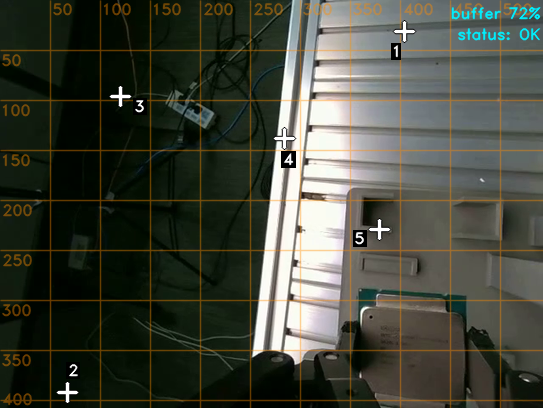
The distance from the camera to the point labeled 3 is 131.5 centimetres.
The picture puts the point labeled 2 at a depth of 126.5 centimetres.
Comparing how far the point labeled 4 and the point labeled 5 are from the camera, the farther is the point labeled 4.
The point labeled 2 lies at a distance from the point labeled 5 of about 145.5 centimetres.
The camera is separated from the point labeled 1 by 35.8 centimetres.
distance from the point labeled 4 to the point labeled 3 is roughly 117.6 centimetres
